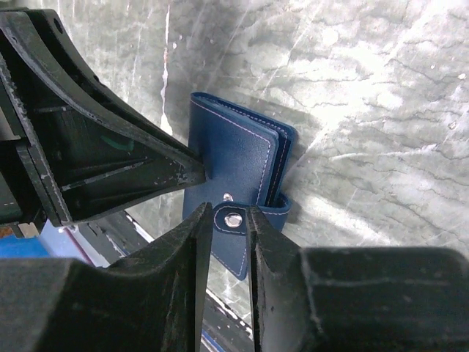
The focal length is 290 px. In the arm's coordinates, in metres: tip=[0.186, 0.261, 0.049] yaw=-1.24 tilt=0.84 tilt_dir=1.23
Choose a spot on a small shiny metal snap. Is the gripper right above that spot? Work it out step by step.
Small shiny metal snap: pixel (233, 219)
Going straight down, the gripper lands at: (237, 204)
Gap right in the image ~ -0.001 m
Gap up in the image ~ -0.009 m
Image right, in the arm's axes = (cos(yaw), sin(yaw)) = (cos(-1.24), sin(-1.24)) = (0.325, -0.946)
Image up, in the arm's axes = (-sin(yaw), cos(yaw)) = (0.946, 0.325)
Move = gap right * image right + gap up * image up = -0.001 * (0.325, -0.946) + (-0.009) * (0.946, 0.325) = (-0.009, -0.002) m
Target = tip + move = (0.186, 0.261) + (-0.009, -0.002) = (0.177, 0.259) m
Length of the move = sqrt((-0.009)**2 + (-0.002)**2) = 0.009 m
Lined up (within 0.02 m)? 0.009 < 0.02, so yes
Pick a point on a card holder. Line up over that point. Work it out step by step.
Card holder: pixel (243, 147)
Going straight down, the gripper lands at: (237, 204)
Gap right in the image ~ -0.009 m (measured parallel to the ground, though from here the point appears right of the landing spot)
Gap up in the image ~ 0.026 m
Image right, in the arm's axes = (cos(yaw), sin(yaw)) = (cos(-1.24), sin(-1.24)) = (0.325, -0.946)
Image up, in the arm's axes = (-sin(yaw), cos(yaw)) = (0.946, 0.325)
Move = gap right * image right + gap up * image up = -0.009 * (0.325, -0.946) + 0.026 * (0.946, 0.325) = (0.022, 0.017) m
Target = tip + move = (0.186, 0.261) + (0.022, 0.017) = (0.208, 0.278) m
Length of the move = sqrt(0.022**2 + 0.017**2) = 0.028 m
Lined up already (within 0.02 m)? 0.028 >= 0.02, so no
